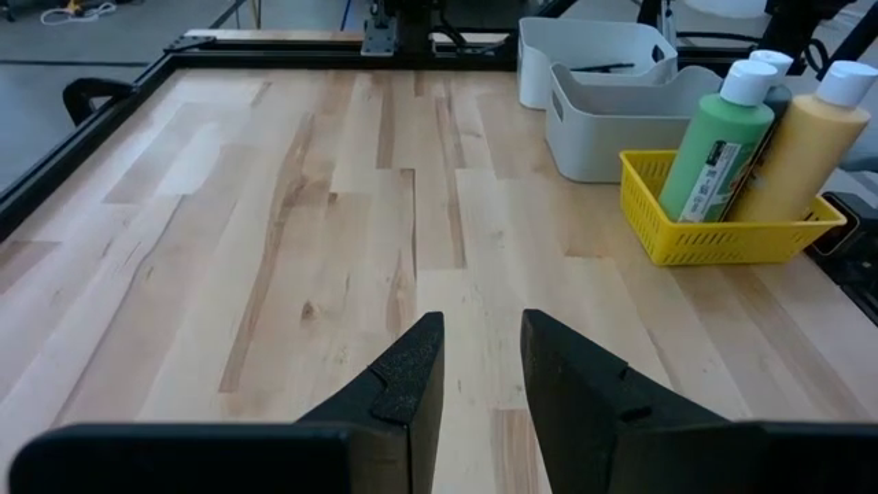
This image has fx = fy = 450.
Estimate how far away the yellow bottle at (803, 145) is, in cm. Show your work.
True size ≈ 4.9 cm
Edge pixels: (778, 128), (834, 166)
Size in the image = sqrt((834 - 778)^2 + (166 - 128)^2) = 68 px
Depth = focal length * true size / size in the image = 450 * 4.9 / 68 = 32.4 cm
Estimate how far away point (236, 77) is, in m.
0.66
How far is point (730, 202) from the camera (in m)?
0.35
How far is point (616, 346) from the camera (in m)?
0.32
